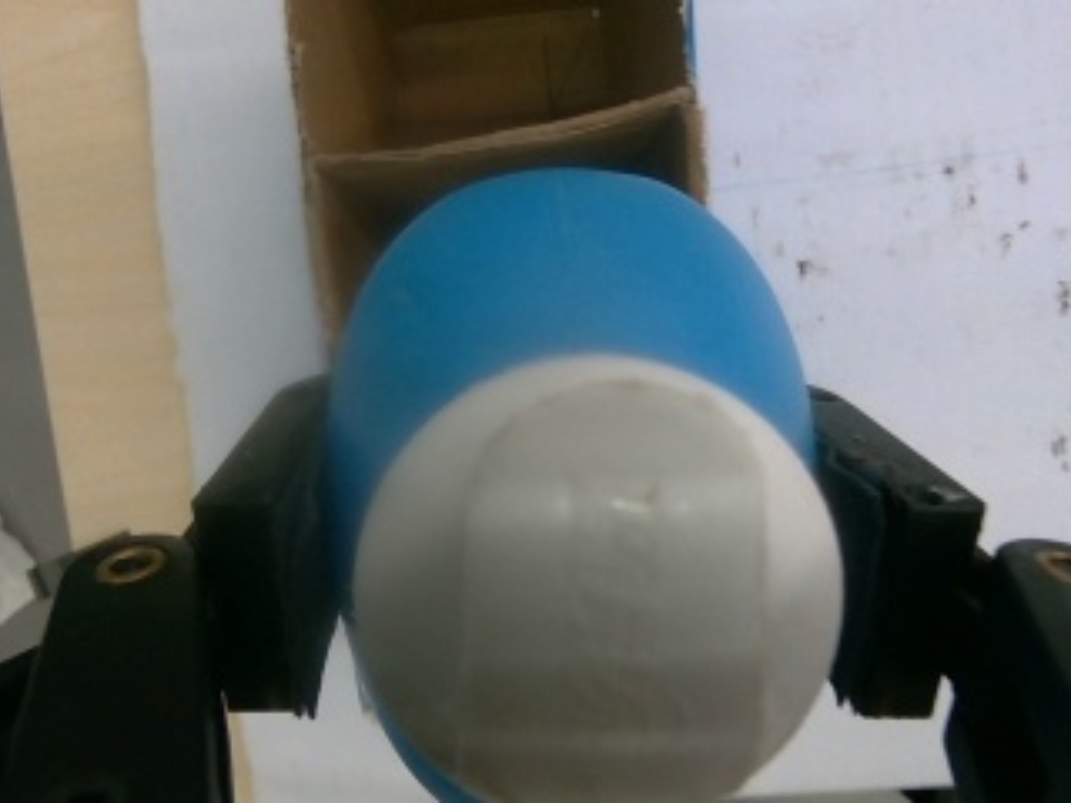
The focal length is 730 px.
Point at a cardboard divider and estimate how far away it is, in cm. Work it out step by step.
Position in the image: (510, 142)
Edge pixels: (308, 170), (701, 131)
Size in the image = √((701 - 308)² + (170 - 131)²) = 395 px
Actual size ≈ 9.6 cm
Distance from the camera = focal length × actual size / size in the image = 730 × 9.6 / 395 = 17.7 cm
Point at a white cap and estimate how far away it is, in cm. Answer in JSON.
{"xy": [600, 580], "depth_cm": 6.1}
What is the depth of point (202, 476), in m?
0.371
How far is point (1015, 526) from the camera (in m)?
0.337
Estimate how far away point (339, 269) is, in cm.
19.3
